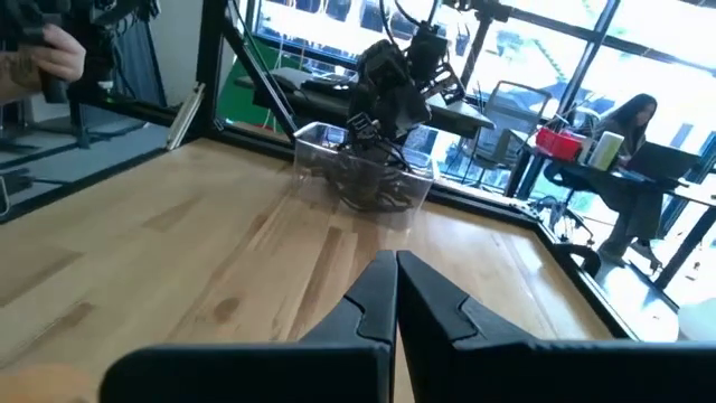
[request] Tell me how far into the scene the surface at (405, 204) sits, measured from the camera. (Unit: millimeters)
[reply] Roughly 587 mm.
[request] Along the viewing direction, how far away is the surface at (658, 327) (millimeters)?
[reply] That's 2276 mm.
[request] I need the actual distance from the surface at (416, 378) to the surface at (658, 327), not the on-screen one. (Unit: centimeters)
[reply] Roughly 296.7 cm in a straight line.
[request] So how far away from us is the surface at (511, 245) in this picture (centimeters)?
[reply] 66.5 cm or so.
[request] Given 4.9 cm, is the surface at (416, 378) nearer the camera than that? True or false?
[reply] False.
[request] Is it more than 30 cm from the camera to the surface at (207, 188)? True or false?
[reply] True.
